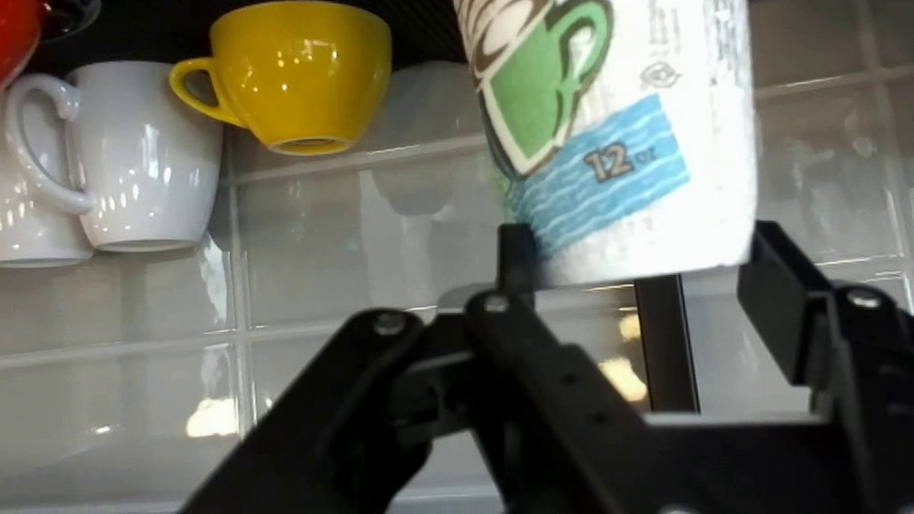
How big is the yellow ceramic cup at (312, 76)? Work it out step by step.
Real size ≈ 8.8 cm
Edge pixels: (214, 24), (376, 110)
Size in the image = sqrt((376 - 214)^2 + (110 - 24)^2) = 183 px
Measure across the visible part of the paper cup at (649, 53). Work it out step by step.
Real size ≈ 6.3 cm
Edge pixels: (469, 61), (748, 49)
Size in the image = sqrt((748 - 469)^2 + (61 - 49)^2) = 279 px
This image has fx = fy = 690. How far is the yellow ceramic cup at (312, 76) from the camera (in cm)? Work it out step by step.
Depth = focal length * real size / size in the image = 690 * 8.8 / 183 = 33.2 cm
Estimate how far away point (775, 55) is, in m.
0.39
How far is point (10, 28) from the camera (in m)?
0.23
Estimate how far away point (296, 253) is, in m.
0.45
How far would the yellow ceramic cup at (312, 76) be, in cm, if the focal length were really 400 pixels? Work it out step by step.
Depth = focal length * real size / size in the image = 400 * 8.8 / 183 = 19.2 cm
